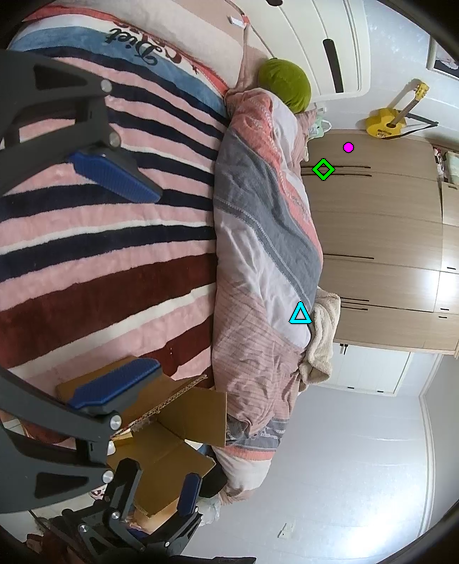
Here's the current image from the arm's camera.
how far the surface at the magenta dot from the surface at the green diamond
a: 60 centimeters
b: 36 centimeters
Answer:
b
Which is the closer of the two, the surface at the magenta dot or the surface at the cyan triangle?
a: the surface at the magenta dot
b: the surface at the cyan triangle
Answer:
b
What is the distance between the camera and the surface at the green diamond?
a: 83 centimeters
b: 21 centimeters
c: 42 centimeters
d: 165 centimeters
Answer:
d
